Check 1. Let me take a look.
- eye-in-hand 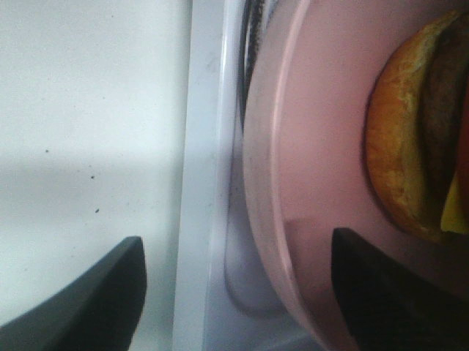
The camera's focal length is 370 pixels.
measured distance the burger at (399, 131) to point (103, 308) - 13.8 cm
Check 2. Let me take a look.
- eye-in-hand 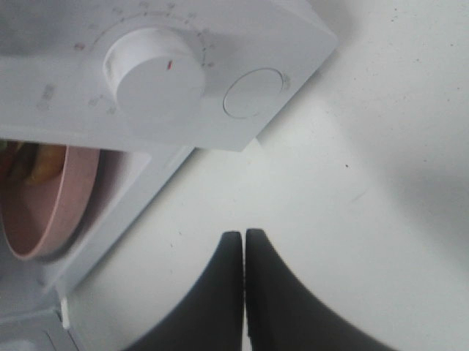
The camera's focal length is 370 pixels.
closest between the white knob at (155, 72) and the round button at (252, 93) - the white knob
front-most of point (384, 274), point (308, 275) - point (384, 274)
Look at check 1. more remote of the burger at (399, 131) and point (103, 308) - the burger at (399, 131)
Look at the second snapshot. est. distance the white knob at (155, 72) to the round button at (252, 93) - 6.3 cm
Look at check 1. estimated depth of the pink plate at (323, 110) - 16.1 cm
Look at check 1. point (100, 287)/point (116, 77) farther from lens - point (116, 77)
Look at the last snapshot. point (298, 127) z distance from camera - 22.1 cm
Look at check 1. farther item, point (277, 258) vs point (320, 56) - point (320, 56)
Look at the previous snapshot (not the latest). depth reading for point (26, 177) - 13.6 cm
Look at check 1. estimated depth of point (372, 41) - 17.2 cm
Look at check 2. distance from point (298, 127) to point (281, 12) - 8.4 cm
